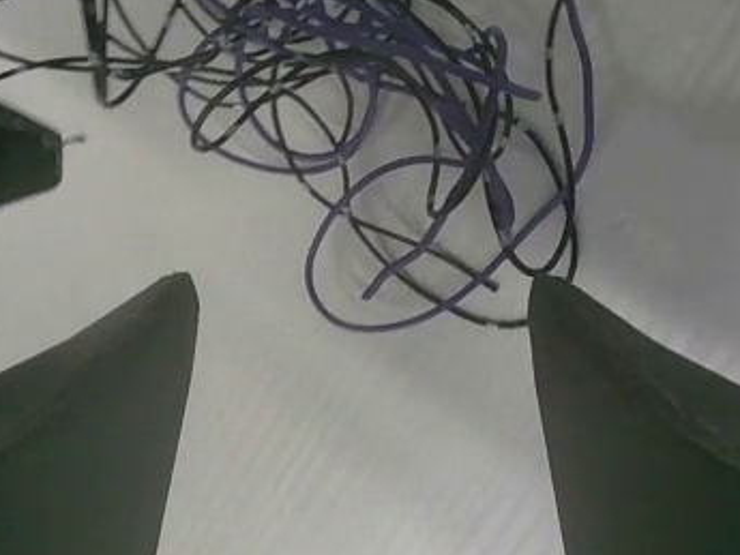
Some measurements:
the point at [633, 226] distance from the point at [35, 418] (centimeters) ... 14.1
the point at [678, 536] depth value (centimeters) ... 8.1
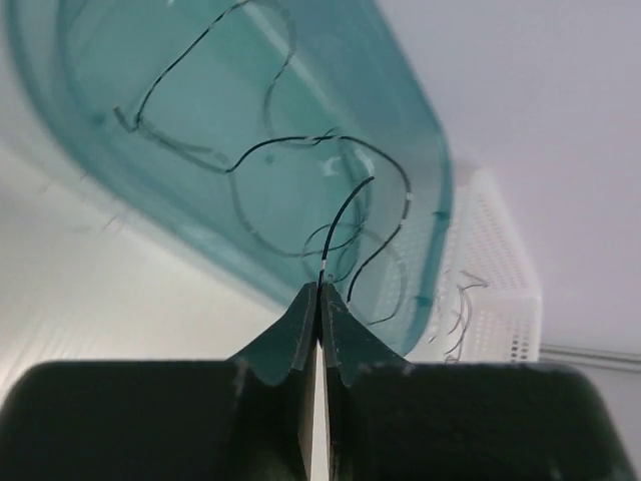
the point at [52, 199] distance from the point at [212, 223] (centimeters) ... 10.4
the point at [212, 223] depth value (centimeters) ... 29.4
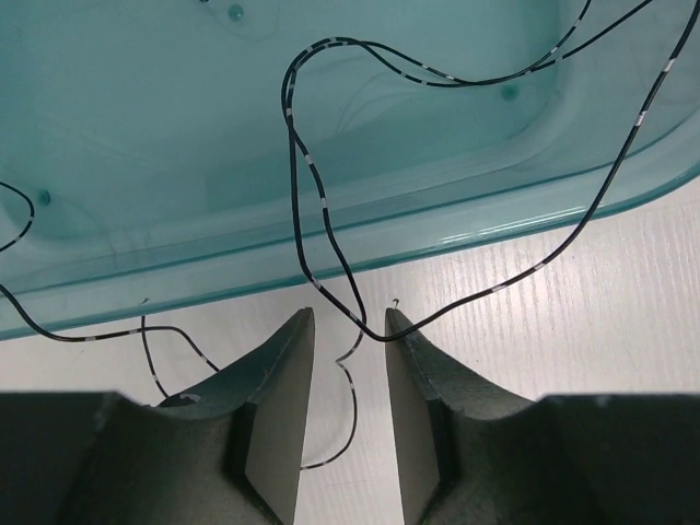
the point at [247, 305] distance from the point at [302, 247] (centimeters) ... 9.8
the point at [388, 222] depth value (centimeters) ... 12.3
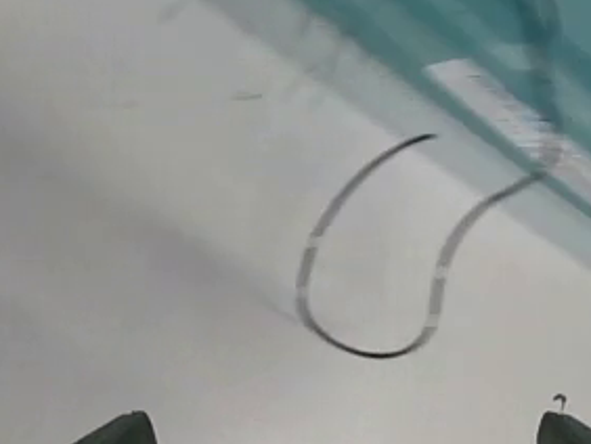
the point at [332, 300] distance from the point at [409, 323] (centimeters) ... 2.6
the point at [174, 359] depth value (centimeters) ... 21.4
